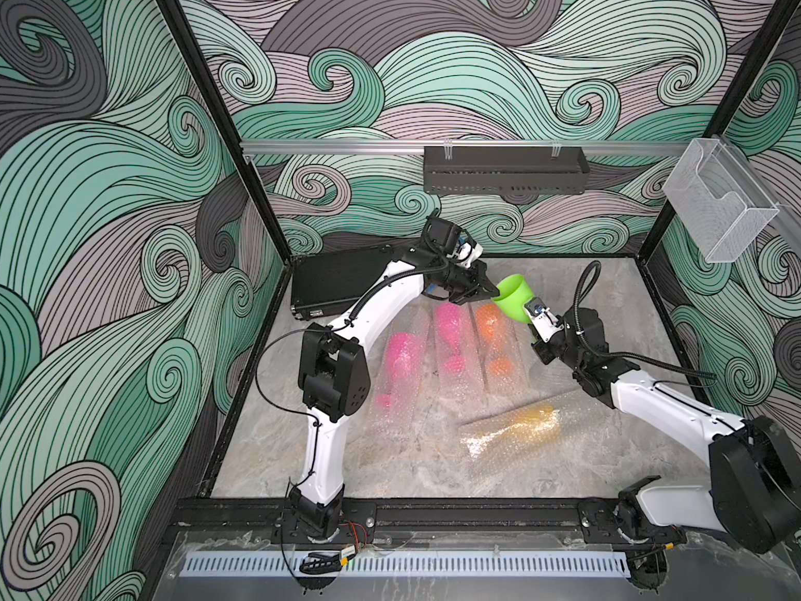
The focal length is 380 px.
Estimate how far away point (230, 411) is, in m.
0.950
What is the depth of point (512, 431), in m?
0.786
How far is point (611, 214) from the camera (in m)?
1.174
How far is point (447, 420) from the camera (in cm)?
88.9
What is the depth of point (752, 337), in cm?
84.6
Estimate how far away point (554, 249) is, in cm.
125.7
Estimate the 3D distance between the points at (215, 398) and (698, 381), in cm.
123.5
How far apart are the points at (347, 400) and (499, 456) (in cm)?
39.4
